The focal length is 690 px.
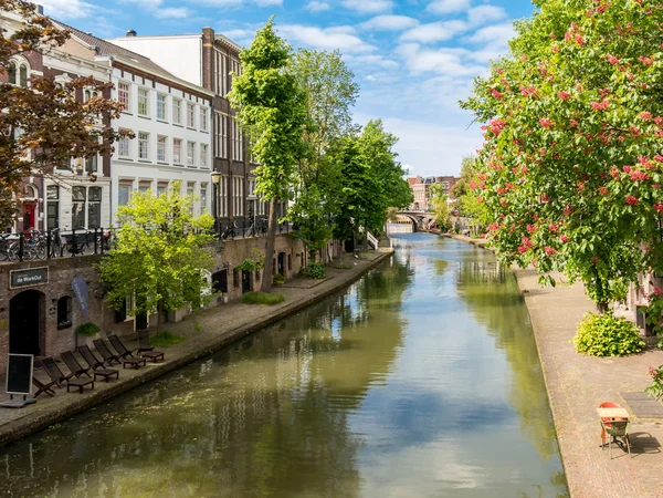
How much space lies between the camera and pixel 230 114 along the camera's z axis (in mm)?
47344

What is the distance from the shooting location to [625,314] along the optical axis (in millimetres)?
29109

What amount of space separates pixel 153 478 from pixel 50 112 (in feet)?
27.8

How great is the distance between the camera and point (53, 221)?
2950cm

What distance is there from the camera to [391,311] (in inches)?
1428

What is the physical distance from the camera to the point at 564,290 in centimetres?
4050

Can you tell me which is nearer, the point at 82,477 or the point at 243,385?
the point at 82,477

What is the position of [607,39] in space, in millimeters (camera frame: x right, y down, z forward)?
(4968, -3773, 12359)

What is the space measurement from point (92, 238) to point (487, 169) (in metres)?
19.0

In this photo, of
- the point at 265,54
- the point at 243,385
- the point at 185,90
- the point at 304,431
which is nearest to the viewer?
the point at 304,431

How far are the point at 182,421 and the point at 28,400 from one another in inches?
149

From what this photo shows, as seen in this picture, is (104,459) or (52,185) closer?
(104,459)

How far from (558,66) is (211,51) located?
113 ft

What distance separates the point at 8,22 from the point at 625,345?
953 inches

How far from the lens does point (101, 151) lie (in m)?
16.5

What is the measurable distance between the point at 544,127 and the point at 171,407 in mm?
12600

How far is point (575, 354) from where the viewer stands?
72.0ft

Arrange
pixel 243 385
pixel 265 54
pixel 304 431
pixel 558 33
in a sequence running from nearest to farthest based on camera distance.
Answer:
1. pixel 304 431
2. pixel 243 385
3. pixel 558 33
4. pixel 265 54

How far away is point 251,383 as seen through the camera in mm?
21469

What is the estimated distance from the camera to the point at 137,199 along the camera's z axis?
79.0 ft

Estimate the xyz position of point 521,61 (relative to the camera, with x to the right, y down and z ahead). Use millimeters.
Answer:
(4106, -4058, 14859)

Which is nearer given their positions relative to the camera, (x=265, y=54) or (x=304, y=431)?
(x=304, y=431)

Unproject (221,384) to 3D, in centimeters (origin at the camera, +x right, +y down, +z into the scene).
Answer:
(-339, 417, 2112)
